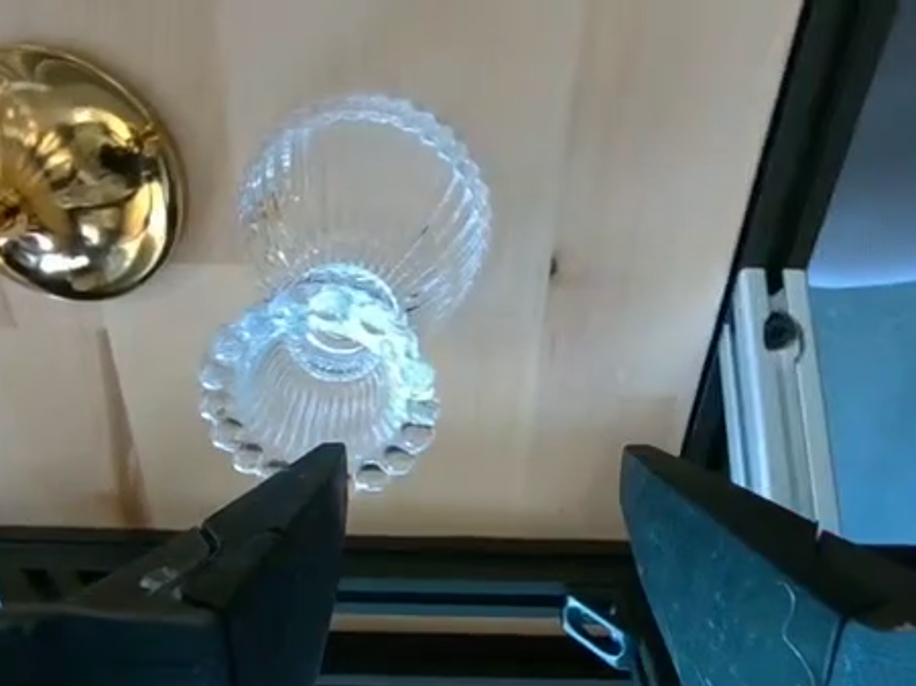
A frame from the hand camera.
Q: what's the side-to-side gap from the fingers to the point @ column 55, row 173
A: left 103 mm
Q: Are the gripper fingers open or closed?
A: Open
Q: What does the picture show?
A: A robot gripper's two dark fingers are over a light wooden surface with a ridged clear glass object and a shiny gold object on it.
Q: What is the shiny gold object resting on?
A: The shiny gold object is on a light wooden surface.
